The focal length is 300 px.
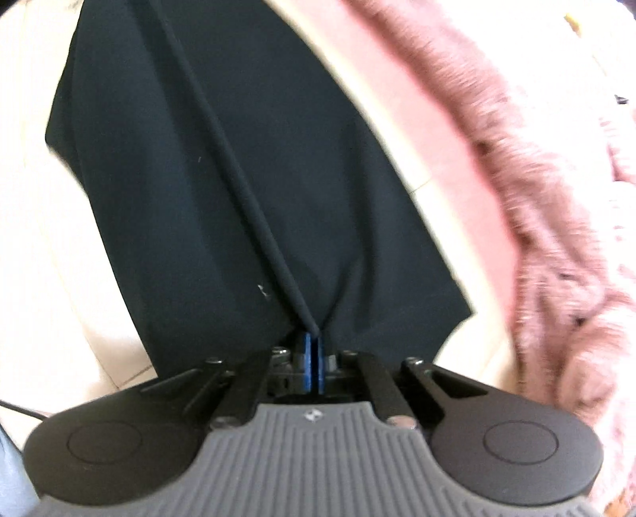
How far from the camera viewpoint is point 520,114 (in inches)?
9.66

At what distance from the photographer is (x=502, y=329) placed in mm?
283

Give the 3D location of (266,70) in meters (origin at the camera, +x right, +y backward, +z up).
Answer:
(-0.043, -0.219, 0.174)

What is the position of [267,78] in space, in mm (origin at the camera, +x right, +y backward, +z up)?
(-42, -218, 163)

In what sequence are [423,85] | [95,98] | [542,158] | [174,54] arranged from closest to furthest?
[95,98]
[174,54]
[542,158]
[423,85]

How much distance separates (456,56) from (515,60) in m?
0.12

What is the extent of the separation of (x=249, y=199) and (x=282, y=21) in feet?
0.74

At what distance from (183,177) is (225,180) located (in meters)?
0.03

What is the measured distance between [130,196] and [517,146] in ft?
1.19

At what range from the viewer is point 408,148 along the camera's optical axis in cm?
27.6

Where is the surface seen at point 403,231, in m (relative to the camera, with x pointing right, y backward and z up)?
(0.073, -0.240, 0.030)

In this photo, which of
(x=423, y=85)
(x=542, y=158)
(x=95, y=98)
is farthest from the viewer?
(x=423, y=85)

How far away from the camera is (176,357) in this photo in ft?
0.51

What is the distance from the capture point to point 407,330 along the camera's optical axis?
8.91 inches

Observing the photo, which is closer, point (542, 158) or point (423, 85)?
point (542, 158)

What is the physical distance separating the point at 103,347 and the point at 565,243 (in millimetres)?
445

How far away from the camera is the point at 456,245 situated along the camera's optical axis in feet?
0.90

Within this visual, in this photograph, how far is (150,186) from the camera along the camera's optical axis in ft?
0.52

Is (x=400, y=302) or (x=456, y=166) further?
(x=456, y=166)

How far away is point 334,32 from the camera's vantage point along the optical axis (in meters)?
0.27

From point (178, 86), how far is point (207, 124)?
0.130 ft

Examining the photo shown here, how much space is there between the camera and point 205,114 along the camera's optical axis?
0.18m

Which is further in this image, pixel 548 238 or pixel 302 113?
pixel 548 238
